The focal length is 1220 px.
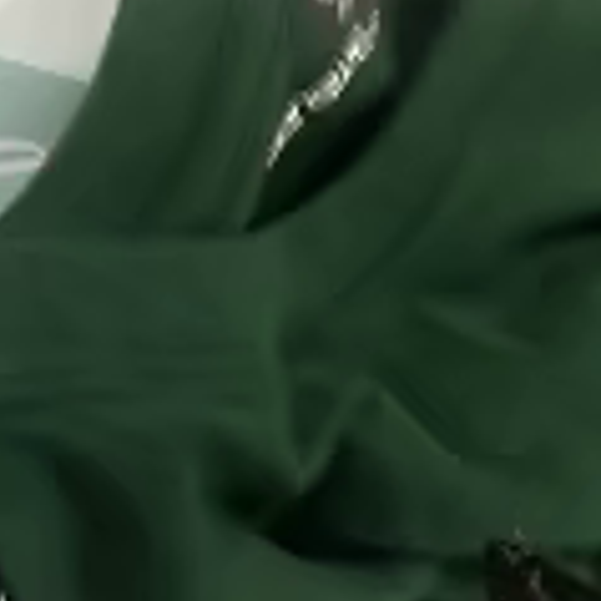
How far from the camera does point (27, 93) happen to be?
24.9cm

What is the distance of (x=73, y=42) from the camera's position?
0.253 m

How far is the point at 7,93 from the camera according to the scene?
24.7cm

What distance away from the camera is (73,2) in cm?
25.3

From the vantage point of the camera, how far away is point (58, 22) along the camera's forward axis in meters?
0.252
